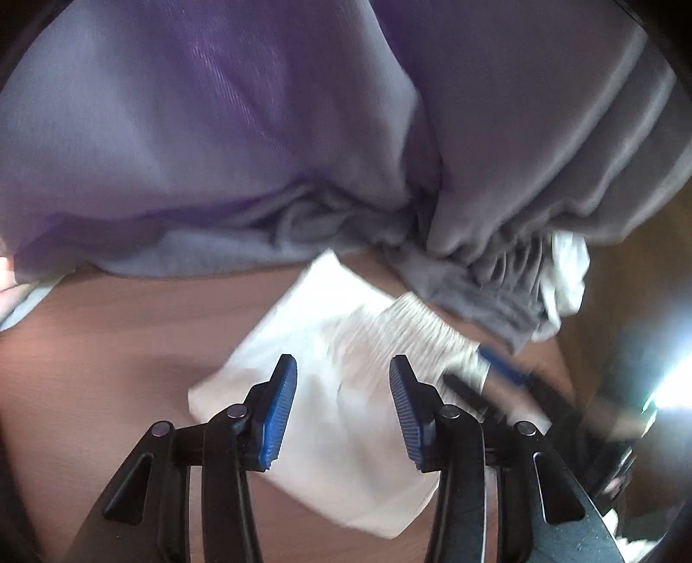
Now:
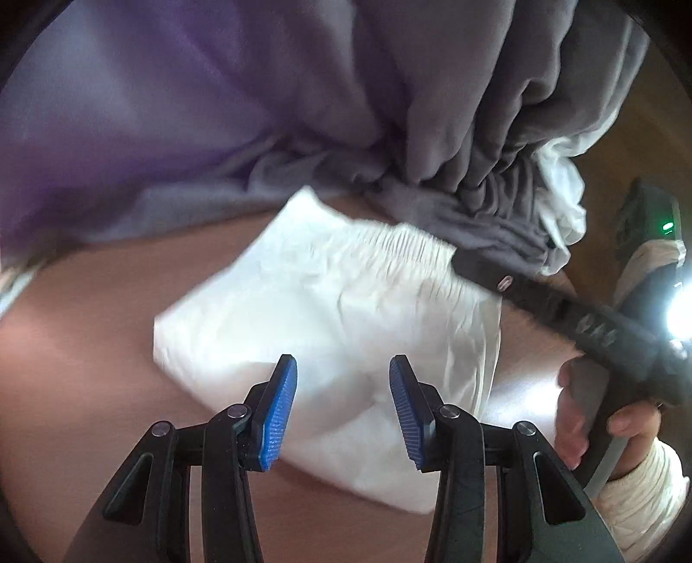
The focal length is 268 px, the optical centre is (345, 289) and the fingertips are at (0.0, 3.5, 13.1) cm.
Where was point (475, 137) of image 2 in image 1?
[499, 229]
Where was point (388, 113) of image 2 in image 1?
[419, 179]
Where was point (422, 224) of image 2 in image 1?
[431, 290]
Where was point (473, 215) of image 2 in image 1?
[479, 286]
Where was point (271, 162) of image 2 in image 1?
[299, 213]
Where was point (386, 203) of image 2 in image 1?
[402, 267]
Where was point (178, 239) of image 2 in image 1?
[203, 284]
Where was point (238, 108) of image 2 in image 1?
[272, 159]
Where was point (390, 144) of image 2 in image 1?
[415, 207]
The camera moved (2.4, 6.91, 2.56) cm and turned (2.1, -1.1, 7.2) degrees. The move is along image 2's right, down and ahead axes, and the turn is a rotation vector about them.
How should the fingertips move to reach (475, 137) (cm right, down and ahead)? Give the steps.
In image 1: (499, 229)
Lens distortion: too large to triangulate
Estimated depth ≈ 20.1 cm
Right of the camera ≈ 12.4 cm
Down from the camera ≈ -14.5 cm
Offset = (right, down, depth) − fingertips = (12.4, -14.5, 20.1) − (0.0, 3.5, 13.1) = (12.4, -18.0, 7.0) cm
Is that point where the fingertips would close? no
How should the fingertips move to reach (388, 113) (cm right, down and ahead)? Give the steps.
In image 1: (419, 179)
Lens distortion: too large to triangulate
Estimated depth ≈ 19.3 cm
Right of the camera ≈ 3.7 cm
Down from the camera ≈ -15.2 cm
Offset = (right, down, depth) − fingertips = (3.7, -15.2, 19.3) − (0.0, 3.5, 13.1) = (3.7, -18.7, 6.2) cm
Is that point where the fingertips would close? no
